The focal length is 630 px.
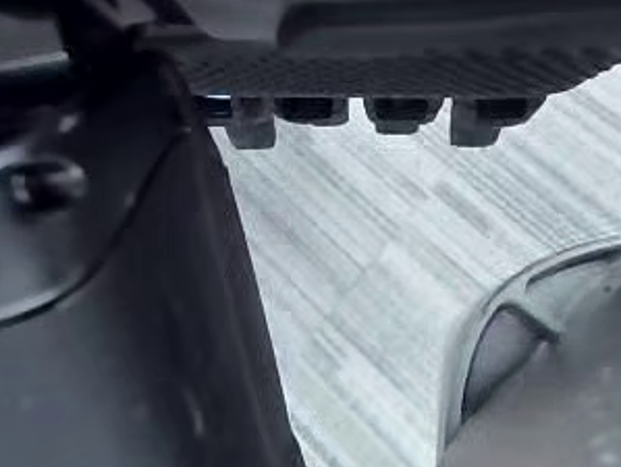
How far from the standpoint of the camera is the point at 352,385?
526mm

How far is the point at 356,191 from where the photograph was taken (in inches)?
21.04

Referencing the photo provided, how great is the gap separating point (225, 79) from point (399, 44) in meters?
0.023

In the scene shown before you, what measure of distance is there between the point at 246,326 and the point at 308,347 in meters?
0.481

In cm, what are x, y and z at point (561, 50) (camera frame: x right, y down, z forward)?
(2.7, -2.0, 6.8)

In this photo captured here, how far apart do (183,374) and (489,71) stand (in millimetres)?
48

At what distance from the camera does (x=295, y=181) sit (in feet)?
1.829

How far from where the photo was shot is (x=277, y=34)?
0.058 meters

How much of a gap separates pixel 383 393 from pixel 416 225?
143mm

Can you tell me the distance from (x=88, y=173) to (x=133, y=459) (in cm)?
2.4

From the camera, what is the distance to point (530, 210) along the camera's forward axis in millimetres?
476

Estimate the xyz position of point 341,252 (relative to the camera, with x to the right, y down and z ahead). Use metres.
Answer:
(0.027, 0.017, 0.537)

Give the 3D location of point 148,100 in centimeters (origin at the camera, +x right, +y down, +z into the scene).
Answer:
(-1.4, -1.2, 5.5)

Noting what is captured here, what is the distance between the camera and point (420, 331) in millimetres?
506

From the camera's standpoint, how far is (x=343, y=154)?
0.540 metres

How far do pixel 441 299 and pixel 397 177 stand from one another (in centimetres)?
10.7

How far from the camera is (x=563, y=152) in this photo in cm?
46.9

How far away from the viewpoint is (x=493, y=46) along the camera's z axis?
6.5 centimetres
